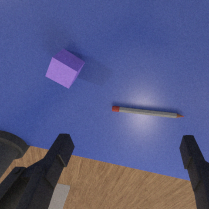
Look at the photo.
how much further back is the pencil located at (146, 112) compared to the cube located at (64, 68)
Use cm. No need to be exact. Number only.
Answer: 5
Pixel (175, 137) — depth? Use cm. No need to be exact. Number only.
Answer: 29
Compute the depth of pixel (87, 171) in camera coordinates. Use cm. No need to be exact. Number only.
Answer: 220
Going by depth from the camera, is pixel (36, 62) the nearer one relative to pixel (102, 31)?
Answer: nope
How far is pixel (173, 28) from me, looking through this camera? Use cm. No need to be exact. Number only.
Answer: 17
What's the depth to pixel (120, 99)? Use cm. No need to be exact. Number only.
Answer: 26
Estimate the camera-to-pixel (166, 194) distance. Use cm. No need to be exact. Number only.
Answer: 234
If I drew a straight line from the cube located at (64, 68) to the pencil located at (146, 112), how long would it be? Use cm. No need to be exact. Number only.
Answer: 15
